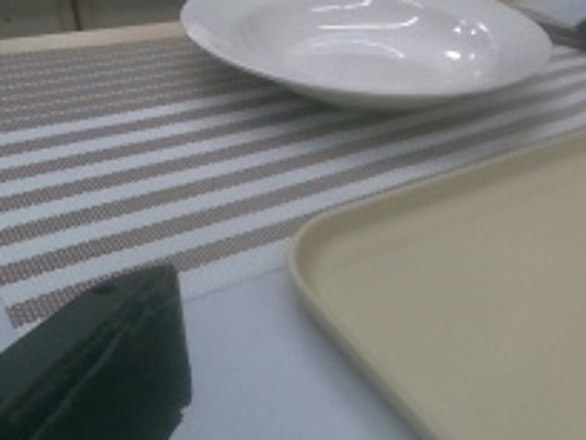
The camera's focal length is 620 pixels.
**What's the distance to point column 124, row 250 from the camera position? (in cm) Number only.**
24.6

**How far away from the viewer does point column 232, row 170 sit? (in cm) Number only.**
29.3

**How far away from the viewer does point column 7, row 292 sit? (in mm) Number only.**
227

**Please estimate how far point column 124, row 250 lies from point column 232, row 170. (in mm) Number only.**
68

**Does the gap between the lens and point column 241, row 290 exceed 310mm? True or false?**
false

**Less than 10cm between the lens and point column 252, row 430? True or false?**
false

